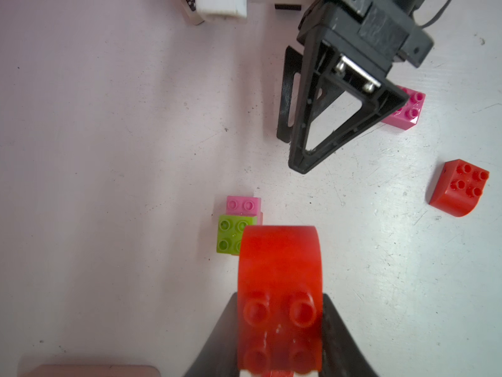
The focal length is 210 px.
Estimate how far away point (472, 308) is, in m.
0.219
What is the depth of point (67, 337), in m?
0.253
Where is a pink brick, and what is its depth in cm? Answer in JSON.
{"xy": [245, 206], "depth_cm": 20.2}
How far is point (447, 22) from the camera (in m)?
0.234
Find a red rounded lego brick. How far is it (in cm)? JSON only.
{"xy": [280, 310], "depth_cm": 7.3}
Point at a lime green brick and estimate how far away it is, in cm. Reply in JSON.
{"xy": [230, 227], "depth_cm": 18.3}
